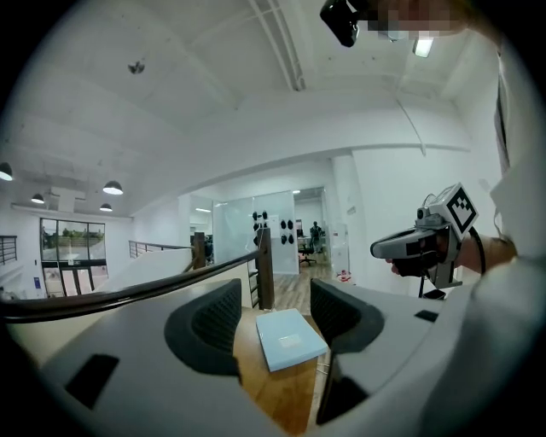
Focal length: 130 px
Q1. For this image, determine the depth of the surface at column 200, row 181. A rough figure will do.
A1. roughly 211 centimetres

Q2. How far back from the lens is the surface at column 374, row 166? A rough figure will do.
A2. roughly 124 centimetres

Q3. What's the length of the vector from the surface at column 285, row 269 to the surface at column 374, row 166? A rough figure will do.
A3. roughly 322 centimetres

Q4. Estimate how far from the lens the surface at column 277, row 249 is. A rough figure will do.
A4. roughly 362 centimetres

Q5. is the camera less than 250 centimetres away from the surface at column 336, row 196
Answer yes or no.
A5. no

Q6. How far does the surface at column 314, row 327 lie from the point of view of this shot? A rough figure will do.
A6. roughly 53 centimetres

